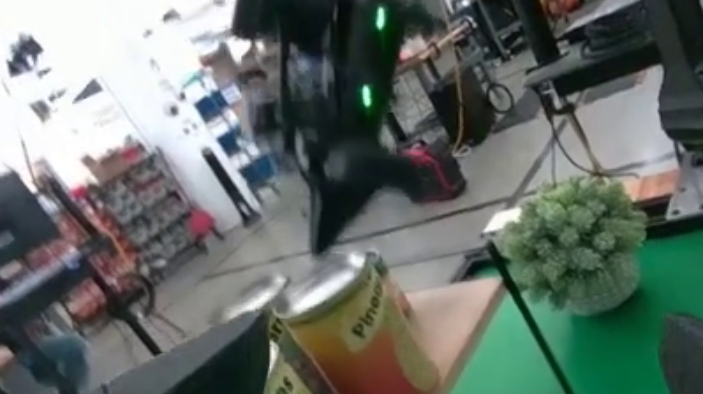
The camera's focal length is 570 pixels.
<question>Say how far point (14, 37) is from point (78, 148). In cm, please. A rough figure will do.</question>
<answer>97 cm</answer>
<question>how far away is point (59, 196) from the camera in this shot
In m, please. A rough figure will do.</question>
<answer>3.29 m</answer>
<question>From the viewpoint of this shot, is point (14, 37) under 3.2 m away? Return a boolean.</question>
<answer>False</answer>
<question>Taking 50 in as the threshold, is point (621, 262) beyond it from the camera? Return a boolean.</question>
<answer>False</answer>
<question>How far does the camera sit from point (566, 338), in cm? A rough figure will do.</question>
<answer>57 cm</answer>
